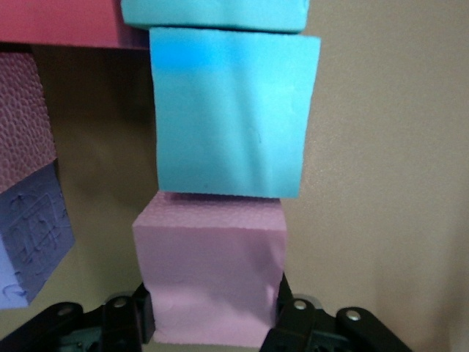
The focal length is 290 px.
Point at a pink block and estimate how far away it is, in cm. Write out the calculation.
Position in the image: (212, 264)
Opposite edges: (139, 266), (282, 276)
Size in the image = √((282 − 139)² + (276 − 266)²) = 143 px
Actual size ≈ 5.8 cm
Distance from the camera = focal length × actual size ÷ size in the image = 290 × 5.8 ÷ 143 = 11.8 cm
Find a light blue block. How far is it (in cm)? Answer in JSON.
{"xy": [231, 117], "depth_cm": 10.5}
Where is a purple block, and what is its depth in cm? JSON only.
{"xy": [33, 242], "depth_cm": 15.1}
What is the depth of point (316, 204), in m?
0.18
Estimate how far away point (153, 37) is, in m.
0.10
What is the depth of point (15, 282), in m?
0.14
